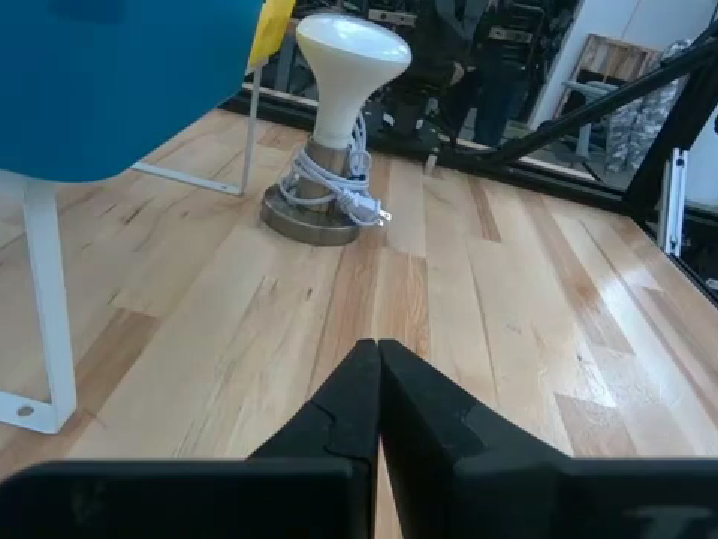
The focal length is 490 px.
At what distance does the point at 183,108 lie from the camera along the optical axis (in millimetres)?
198

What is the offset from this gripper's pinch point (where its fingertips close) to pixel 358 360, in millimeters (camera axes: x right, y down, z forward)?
(-5, -3, -17)

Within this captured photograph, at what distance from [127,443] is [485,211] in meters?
0.488

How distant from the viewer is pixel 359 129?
46.7 cm

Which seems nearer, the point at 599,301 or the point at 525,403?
the point at 525,403

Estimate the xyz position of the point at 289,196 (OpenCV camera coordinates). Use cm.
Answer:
(-6.5, -6.7, 44.7)

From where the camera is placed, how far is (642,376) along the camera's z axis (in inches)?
15.21

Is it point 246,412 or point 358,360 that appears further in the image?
point 246,412

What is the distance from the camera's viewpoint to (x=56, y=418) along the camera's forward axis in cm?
21.8

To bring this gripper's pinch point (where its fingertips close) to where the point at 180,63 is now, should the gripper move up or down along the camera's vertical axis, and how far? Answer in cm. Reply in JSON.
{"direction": "up", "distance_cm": 9.7}

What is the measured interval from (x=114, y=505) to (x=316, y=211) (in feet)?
1.367

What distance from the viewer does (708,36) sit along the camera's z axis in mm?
618

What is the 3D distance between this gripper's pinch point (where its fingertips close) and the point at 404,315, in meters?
0.270

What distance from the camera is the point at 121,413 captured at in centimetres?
24.1

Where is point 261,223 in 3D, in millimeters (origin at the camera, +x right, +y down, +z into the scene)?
(-91, -42, 443)

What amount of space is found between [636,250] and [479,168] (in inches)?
9.31

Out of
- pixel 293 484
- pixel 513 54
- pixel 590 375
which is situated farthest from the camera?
pixel 513 54

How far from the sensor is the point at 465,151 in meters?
0.733

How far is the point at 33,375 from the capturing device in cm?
24.6

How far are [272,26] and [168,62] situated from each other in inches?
9.09

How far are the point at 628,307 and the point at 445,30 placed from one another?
12.93 inches

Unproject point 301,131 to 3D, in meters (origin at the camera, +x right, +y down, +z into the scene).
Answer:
(-0.086, -0.204, 0.714)

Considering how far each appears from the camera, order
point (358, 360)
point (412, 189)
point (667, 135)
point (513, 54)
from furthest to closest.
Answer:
point (667, 135) → point (412, 189) → point (513, 54) → point (358, 360)

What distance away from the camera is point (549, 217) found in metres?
0.645

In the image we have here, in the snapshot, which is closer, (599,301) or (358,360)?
(358,360)

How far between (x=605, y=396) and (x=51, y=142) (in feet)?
1.204

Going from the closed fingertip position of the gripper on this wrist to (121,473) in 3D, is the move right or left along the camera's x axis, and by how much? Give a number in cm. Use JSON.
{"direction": "left", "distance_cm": 2.2}
